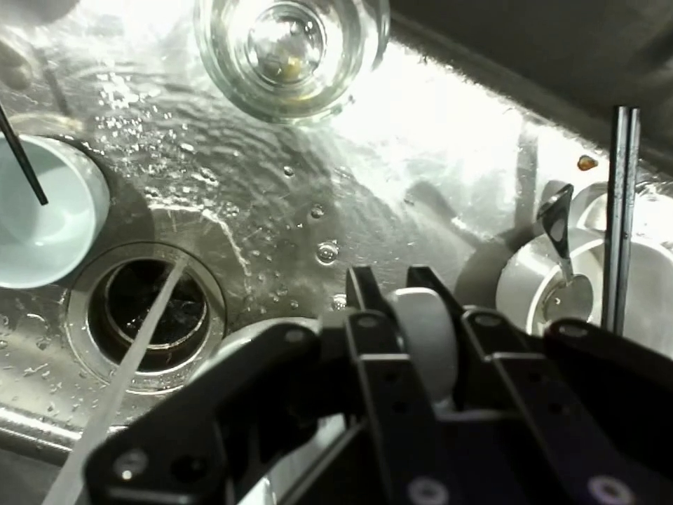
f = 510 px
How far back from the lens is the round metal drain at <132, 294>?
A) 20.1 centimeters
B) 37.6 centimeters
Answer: B
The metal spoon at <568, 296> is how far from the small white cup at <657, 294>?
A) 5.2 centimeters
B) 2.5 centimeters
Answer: A
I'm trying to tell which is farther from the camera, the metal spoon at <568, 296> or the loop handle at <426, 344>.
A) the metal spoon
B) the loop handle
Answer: A
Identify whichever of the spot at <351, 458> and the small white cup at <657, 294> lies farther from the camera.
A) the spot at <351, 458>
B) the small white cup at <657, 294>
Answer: B
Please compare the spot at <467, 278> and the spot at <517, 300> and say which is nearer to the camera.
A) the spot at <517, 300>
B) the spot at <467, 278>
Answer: A
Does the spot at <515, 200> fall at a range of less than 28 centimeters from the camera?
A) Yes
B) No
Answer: B
